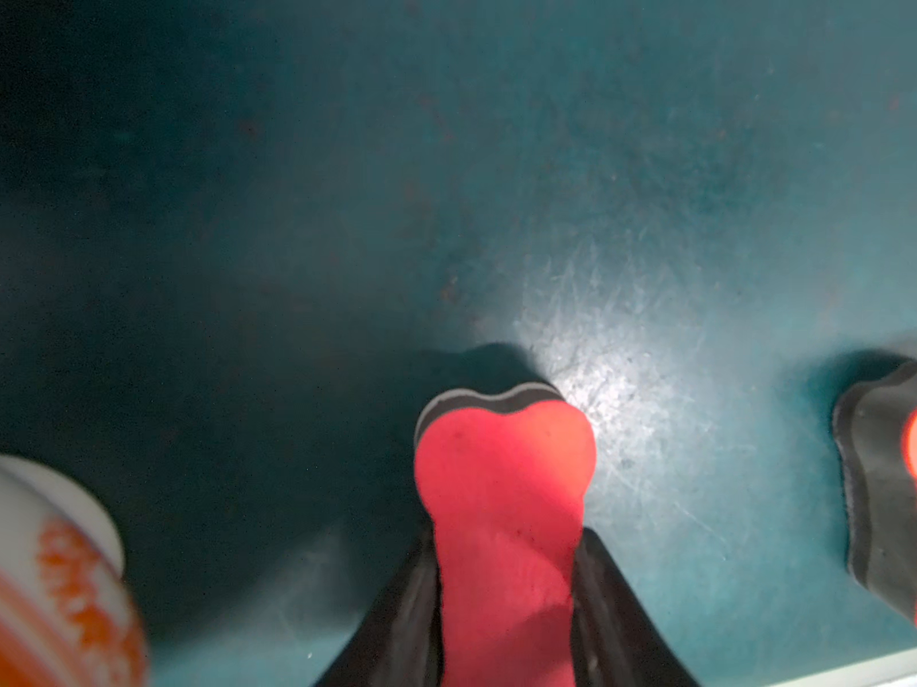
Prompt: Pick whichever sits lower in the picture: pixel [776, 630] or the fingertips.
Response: pixel [776, 630]

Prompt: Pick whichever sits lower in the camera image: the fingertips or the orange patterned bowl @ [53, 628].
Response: the orange patterned bowl @ [53, 628]

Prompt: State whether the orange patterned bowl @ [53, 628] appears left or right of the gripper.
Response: left

